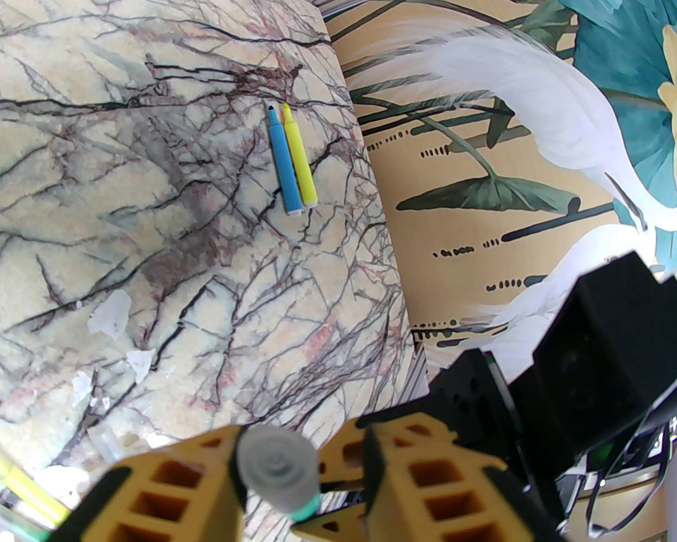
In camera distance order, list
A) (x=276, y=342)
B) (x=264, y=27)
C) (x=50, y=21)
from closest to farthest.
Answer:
(x=50, y=21) → (x=276, y=342) → (x=264, y=27)

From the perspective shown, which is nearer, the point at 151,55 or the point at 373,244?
the point at 151,55

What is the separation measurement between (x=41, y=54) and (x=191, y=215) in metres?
0.17

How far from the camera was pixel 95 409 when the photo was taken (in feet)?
0.54

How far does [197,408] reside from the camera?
23.6cm

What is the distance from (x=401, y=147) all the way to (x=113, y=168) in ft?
1.78

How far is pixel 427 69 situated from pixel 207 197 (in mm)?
506

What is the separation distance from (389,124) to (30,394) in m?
0.66

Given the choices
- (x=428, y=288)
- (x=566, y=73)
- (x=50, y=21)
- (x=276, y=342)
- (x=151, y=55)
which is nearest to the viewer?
(x=50, y=21)

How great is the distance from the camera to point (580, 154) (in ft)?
1.68

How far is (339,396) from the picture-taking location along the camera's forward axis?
414mm

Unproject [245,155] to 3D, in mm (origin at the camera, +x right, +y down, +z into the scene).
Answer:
(-86, -107, 319)

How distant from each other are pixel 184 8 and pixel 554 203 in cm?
63.7

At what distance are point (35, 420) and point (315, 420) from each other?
0.28 metres

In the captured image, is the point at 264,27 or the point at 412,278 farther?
the point at 412,278

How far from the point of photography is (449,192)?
0.64 meters

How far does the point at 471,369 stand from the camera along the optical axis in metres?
0.14

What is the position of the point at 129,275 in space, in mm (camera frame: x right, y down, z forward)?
(-131, 4, 202)

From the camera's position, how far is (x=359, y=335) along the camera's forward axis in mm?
482

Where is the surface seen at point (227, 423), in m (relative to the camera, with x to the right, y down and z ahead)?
(-0.085, 0.121, 0.258)

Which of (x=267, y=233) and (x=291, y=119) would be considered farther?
(x=291, y=119)

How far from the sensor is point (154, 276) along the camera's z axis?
221 mm

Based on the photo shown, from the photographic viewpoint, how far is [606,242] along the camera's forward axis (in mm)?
537
